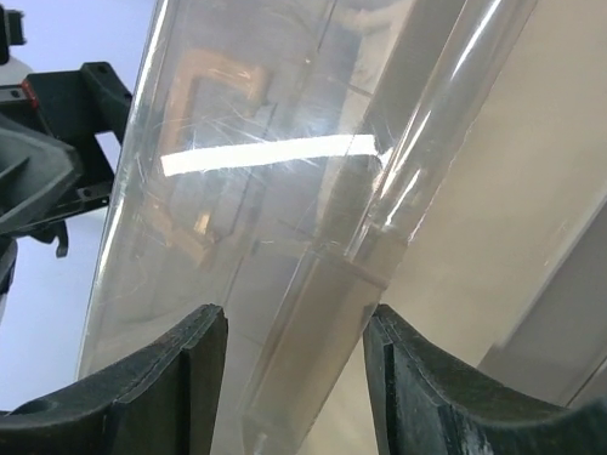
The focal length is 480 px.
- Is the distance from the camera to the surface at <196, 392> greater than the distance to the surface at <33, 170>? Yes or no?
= no
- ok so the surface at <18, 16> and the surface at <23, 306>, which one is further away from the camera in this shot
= surface at <23, 306>
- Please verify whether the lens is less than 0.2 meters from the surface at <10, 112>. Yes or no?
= no
